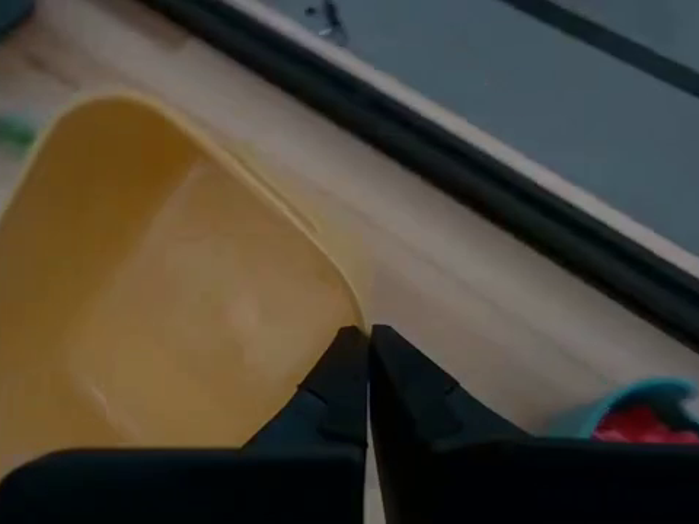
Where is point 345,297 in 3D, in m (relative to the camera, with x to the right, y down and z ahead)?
(-0.002, 0.013, 0.167)

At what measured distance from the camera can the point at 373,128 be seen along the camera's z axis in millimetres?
240

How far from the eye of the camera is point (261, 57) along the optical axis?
0.248 metres

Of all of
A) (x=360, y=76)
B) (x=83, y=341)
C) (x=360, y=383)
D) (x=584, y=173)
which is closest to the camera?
(x=360, y=383)

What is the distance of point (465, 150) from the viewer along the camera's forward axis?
230 millimetres

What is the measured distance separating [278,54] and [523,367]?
19.4 cm

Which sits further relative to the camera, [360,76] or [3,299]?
[360,76]

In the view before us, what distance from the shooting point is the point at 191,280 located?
0.548 feet

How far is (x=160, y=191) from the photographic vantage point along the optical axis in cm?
16.2

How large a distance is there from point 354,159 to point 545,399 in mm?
143

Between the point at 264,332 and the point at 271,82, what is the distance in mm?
154

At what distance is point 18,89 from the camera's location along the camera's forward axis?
25.5 cm

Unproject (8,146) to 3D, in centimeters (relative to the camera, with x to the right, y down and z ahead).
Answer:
(-18.5, -6.3, 24.0)

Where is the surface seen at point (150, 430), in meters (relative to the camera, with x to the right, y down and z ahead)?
(-0.074, 0.063, 0.170)

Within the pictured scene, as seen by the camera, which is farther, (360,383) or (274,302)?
(274,302)

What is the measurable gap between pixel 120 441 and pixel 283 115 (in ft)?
0.575

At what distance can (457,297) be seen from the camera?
0.225 meters

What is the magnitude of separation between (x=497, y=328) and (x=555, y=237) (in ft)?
0.159

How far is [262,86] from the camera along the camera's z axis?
0.847ft

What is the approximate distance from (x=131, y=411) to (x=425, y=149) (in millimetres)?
173

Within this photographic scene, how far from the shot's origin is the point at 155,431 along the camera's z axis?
170 mm

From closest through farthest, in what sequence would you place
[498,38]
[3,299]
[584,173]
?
[3,299], [584,173], [498,38]

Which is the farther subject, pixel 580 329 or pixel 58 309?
pixel 580 329
